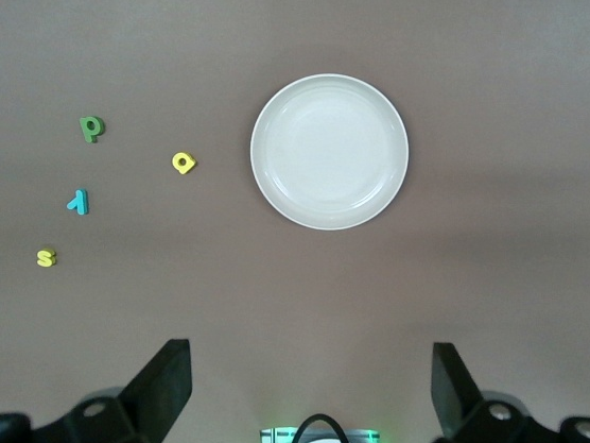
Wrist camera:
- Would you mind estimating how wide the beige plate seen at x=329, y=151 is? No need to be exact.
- Probably around 20 centimetres.
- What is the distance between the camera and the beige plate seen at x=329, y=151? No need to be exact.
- 54 centimetres from the camera.
